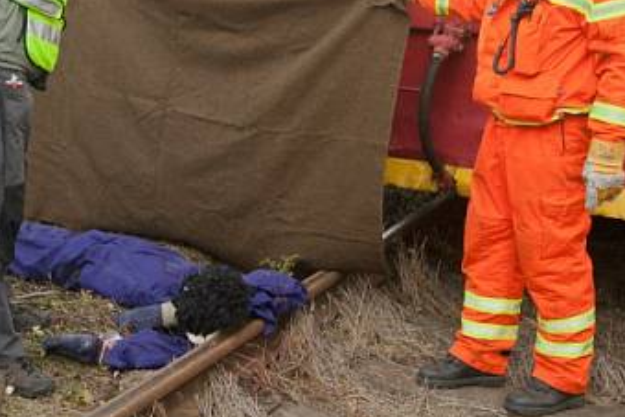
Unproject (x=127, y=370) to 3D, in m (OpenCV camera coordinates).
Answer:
(-0.70, 0.61, 4.95)

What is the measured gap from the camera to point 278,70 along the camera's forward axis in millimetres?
5841

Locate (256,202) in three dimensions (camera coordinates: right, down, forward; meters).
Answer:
(-0.26, -0.03, 5.96)

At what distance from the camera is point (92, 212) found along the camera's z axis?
20.9ft

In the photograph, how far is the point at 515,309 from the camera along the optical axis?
5.16 m

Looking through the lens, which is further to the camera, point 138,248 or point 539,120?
point 138,248

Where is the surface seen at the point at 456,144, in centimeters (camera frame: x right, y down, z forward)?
(64, -29, 580)

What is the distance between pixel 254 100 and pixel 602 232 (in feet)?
8.84

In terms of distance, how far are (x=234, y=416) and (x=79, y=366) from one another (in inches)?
34.1

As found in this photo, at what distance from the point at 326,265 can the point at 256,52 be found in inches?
40.1

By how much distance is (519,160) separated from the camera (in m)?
4.90

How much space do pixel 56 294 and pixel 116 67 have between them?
1.17 m

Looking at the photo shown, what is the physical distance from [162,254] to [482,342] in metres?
1.58

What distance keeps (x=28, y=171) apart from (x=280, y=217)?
146 cm

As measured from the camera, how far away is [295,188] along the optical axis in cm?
586

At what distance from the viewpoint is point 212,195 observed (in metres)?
6.05

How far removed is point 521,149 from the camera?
4.90 m

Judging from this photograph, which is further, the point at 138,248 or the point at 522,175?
the point at 138,248

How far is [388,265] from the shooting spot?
6.32 m

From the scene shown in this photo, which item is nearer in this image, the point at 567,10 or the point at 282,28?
the point at 567,10

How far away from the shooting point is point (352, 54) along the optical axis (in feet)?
18.5
